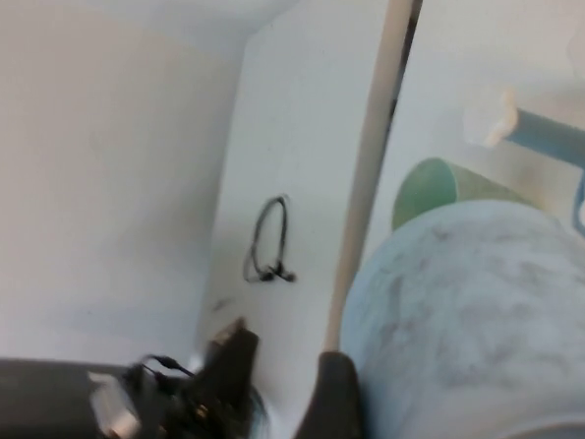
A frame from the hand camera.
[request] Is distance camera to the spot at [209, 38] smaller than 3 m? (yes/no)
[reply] yes
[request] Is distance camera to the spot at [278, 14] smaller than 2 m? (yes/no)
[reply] yes
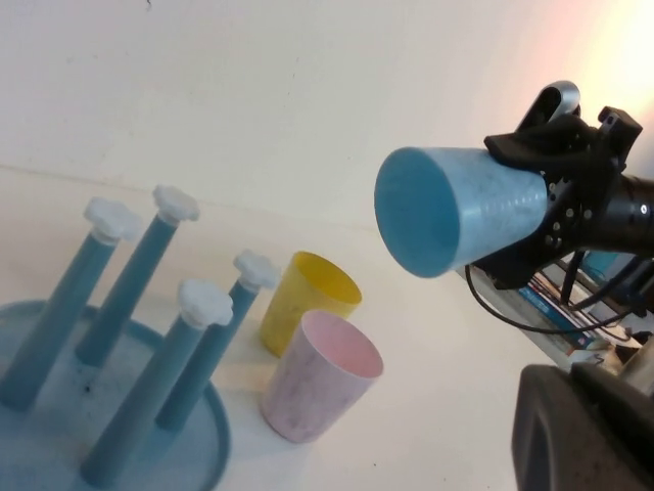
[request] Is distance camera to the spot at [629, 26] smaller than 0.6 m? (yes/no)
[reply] no
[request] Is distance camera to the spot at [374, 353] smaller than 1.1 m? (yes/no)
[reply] yes
